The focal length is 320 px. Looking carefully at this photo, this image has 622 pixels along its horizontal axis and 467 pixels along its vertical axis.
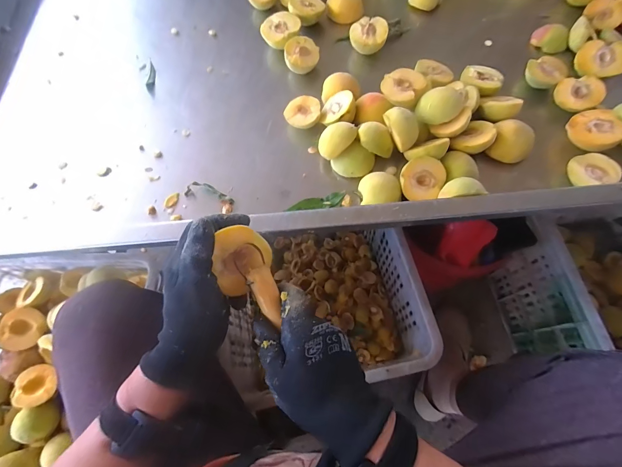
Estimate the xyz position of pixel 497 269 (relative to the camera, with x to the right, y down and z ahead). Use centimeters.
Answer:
(41.7, 8.1, 71.3)

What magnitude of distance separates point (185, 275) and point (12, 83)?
2.126ft

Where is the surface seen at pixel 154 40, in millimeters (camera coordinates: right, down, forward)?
(-296, -365, 605)

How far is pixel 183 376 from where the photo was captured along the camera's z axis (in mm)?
263

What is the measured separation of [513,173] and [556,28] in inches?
11.00

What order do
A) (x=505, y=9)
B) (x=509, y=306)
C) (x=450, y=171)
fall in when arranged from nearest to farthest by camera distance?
(x=450, y=171)
(x=505, y=9)
(x=509, y=306)

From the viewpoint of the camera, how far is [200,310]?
25.7 cm

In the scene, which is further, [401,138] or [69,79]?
[69,79]

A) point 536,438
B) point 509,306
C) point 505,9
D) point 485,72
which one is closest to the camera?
point 536,438

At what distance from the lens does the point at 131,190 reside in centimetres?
47.1

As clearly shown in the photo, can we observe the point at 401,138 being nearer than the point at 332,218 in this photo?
No

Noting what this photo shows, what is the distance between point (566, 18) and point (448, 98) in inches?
14.25

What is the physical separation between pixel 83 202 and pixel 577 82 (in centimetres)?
74.0

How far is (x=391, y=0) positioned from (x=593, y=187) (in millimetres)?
510

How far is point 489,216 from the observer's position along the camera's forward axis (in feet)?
1.250

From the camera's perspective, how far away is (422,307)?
50.1 cm

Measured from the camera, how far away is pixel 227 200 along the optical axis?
454mm

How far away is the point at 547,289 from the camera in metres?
0.582

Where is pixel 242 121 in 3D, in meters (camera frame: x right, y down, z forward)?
(-0.111, -0.181, 0.516)

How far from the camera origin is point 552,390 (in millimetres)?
324

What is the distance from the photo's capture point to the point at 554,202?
1.248 feet

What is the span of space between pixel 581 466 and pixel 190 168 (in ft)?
1.797

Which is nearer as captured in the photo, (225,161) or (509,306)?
(225,161)
